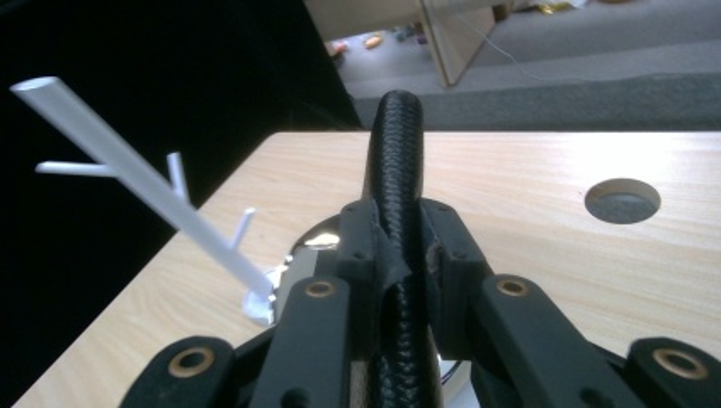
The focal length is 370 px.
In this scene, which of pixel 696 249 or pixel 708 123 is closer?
pixel 696 249

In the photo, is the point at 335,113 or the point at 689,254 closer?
the point at 689,254

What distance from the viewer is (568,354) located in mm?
54

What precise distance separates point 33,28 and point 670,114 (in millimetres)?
1870

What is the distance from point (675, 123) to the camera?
4.141 ft

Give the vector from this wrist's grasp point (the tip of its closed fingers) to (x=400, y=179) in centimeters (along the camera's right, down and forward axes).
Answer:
(0.5, -1.5, 1.3)

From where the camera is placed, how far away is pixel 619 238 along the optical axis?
0.278 m

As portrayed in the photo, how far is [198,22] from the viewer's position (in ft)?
3.613

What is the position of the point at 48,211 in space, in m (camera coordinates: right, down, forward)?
(-0.647, 0.016, 0.762)

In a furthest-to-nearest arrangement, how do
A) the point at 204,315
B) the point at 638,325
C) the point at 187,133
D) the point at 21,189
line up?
1. the point at 187,133
2. the point at 21,189
3. the point at 204,315
4. the point at 638,325

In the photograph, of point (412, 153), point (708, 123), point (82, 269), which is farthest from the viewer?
point (708, 123)

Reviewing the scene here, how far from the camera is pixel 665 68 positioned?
144.3 cm

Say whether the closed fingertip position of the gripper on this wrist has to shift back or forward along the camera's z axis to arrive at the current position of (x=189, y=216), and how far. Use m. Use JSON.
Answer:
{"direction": "forward", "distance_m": 0.195}

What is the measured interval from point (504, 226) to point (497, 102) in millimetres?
1568

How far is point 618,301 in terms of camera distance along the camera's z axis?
25.0 centimetres

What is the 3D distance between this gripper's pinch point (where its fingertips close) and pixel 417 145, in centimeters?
5.0

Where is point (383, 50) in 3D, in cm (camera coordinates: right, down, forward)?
(17.2, -112.3, 269.4)

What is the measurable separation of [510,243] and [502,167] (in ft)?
0.326

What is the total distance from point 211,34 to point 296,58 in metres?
0.380

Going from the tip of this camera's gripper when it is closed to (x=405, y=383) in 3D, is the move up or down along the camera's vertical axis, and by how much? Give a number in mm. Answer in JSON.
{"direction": "down", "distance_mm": 34}

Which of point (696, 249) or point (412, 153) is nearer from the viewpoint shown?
point (412, 153)

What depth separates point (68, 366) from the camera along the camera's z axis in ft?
1.503

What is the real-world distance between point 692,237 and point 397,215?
0.267 m

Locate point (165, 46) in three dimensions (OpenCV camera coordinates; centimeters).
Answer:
(-54.2, -43.9, 102.4)

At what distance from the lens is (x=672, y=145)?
12.37 inches

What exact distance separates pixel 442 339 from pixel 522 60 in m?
2.133

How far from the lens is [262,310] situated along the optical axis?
366 mm
